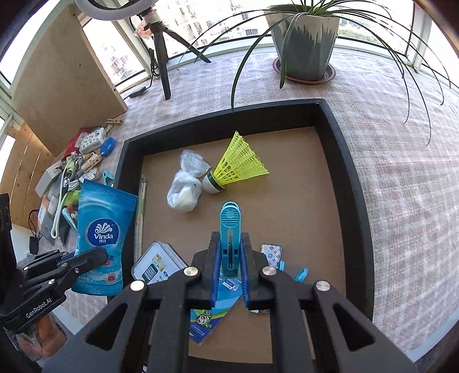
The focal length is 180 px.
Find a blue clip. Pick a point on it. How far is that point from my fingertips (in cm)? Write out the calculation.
Where the fingertips would meet: at (231, 240), depth ≈ 12.9 cm
Blue clip: at (230, 214), depth ≈ 12.4 cm
Ahead = object depth − fingertip depth = 12.4 − 12.9 = -0.5 cm
Right of the fingertips ≈ -0.1 cm
Down from the fingertips ≈ -2.0 cm
Distance = √(ahead² + right² + down²) = √((-0.5)² + (-0.1)² + (-2.0)²) = 2.1 cm
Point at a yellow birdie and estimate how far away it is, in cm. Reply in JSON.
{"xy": [239, 163], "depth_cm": 19.2}
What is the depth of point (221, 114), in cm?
22.3
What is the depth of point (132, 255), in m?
0.229
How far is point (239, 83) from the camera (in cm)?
31.0
